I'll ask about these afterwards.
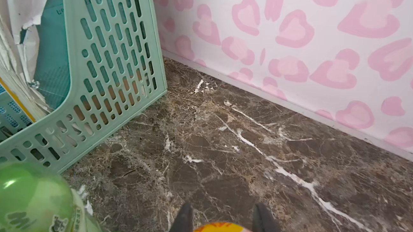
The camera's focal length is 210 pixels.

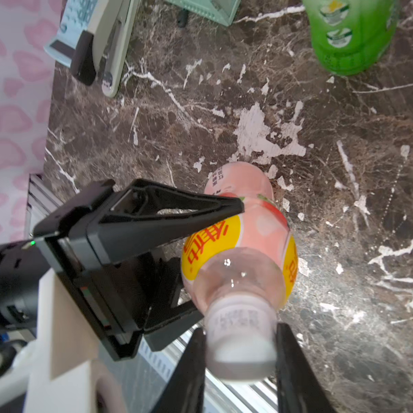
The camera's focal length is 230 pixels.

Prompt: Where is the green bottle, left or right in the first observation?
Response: left

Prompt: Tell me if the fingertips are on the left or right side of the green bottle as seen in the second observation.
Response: left

